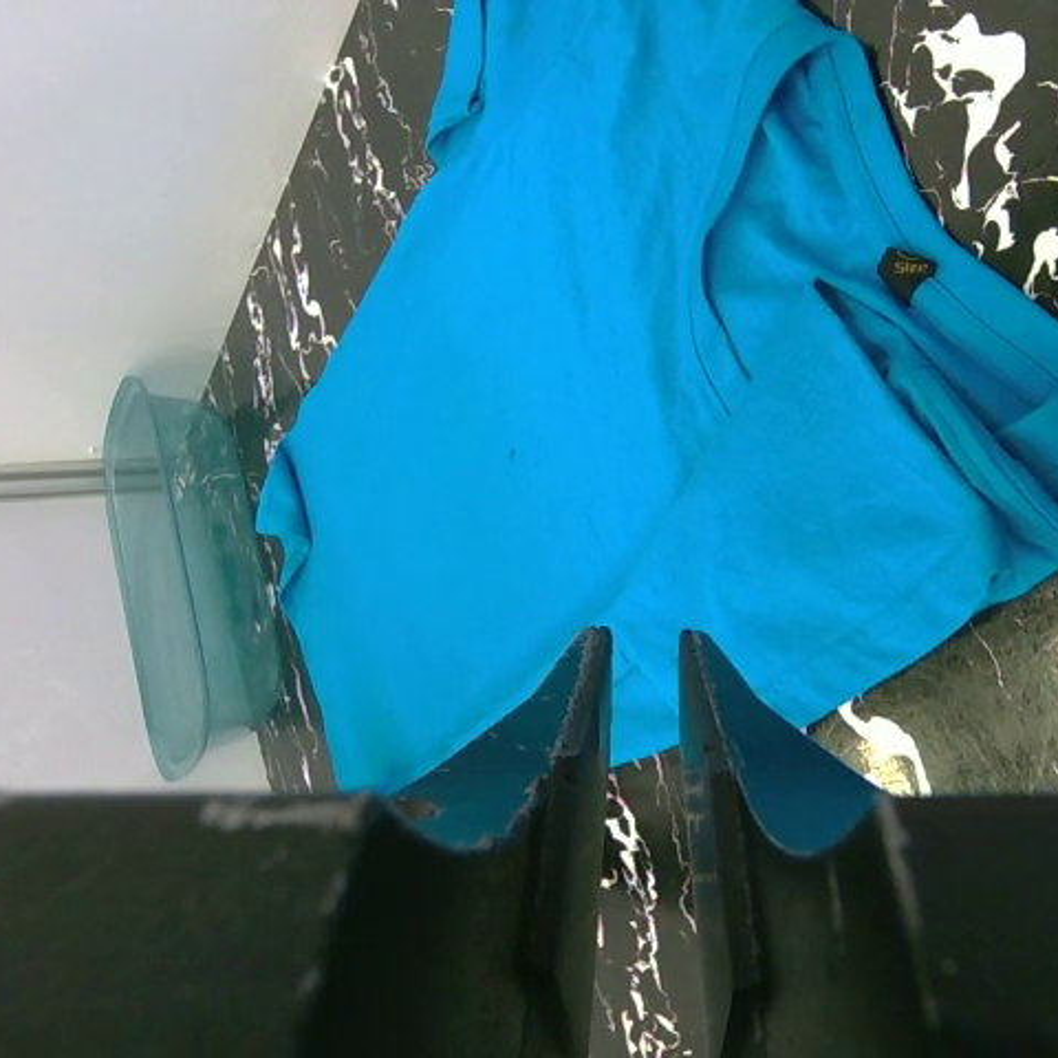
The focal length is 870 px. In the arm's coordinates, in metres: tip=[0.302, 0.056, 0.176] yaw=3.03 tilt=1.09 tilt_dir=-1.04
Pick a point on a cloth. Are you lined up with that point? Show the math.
Cloth: at (631, 395)
Where the gripper would land if lowered vertically: (1043, 575)
Offset right in the image ≈ -0.185 m
Offset up in the image ≈ 0.064 m
Image right, in the arm's axes = (cos(yaw), sin(yaw)) = (cos(3.03), sin(3.03)) = (-0.994, 0.111)
Image up, in the arm's axes = (-sin(yaw), cos(yaw)) = (-0.111, -0.994)
Move = offset right × image right + offset up × image up = -0.185 × (-0.994, 0.111) + 0.064 × (-0.111, -0.994) = (0.177, -0.084) m
Target = tip + move = (0.302, 0.056) + (0.177, -0.084) = (0.479, -0.028) m
Distance to move = √(0.177² + (-0.084)²) = 0.196 m
Lined up (within 0.02 m)? 0.196 ≥ 0.02, so no
